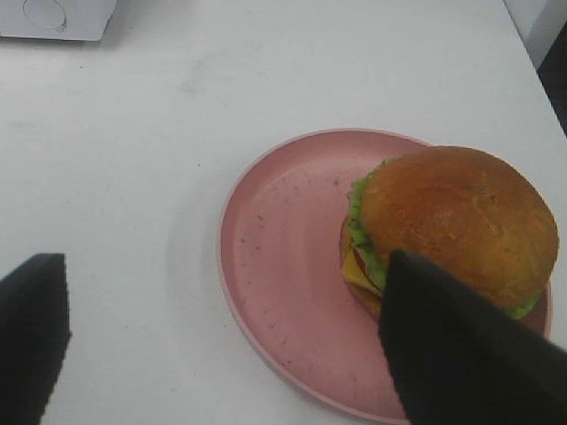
(1) What's the along-axis gap between the gripper tips and the burger?
a: 6.3 in b: 10.6 in c: 17.6 in
Solution: a: 6.3 in
(2) Sideways, where's the pink plate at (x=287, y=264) compared to the fingertips?
a: left by 1.9 in b: right by 1.9 in
Solution: b: right by 1.9 in
(3) What distance is the pink plate from the camera at?
a: 27.0 in b: 15.3 in c: 47.9 in
Solution: b: 15.3 in
(4) Which direction and how far sideways to align the fingertips with the burger?
a: right by 4.8 in b: left by 4.8 in
Solution: a: right by 4.8 in
